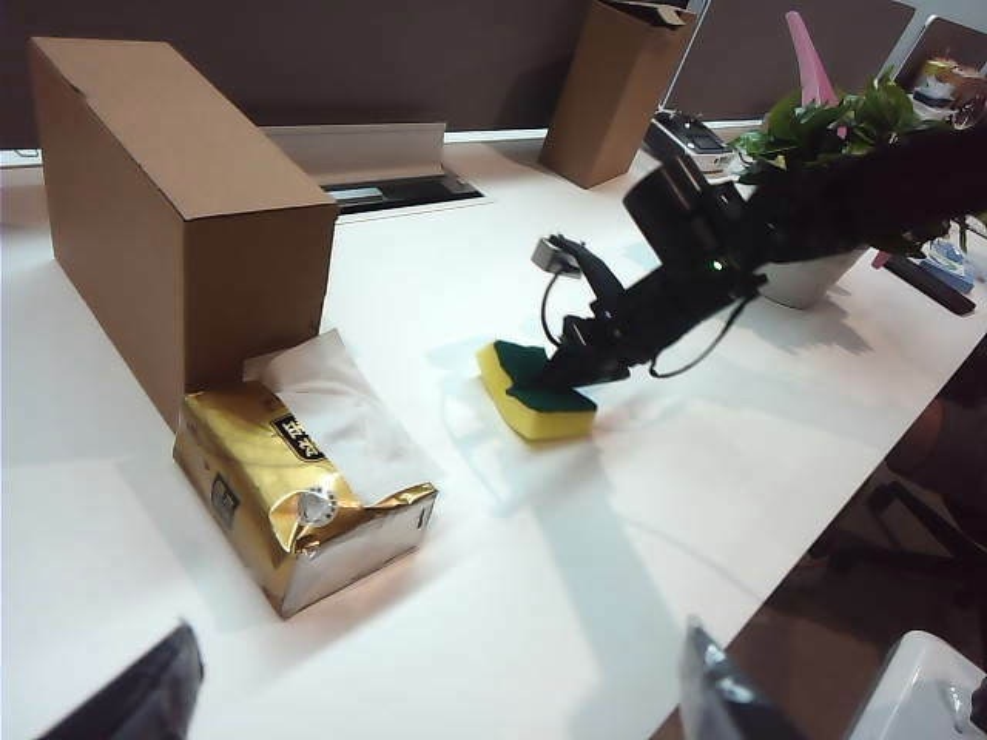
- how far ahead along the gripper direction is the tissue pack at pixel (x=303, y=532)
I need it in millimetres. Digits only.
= 219
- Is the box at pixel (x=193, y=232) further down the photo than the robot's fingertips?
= no
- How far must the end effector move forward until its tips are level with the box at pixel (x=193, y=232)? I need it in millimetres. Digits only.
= 286
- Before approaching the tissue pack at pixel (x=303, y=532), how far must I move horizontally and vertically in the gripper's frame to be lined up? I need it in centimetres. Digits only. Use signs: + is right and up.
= [-10.1, -17.6]
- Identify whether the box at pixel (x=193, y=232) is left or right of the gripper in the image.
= left
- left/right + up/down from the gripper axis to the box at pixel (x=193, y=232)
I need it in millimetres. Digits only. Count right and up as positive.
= [-155, -33]
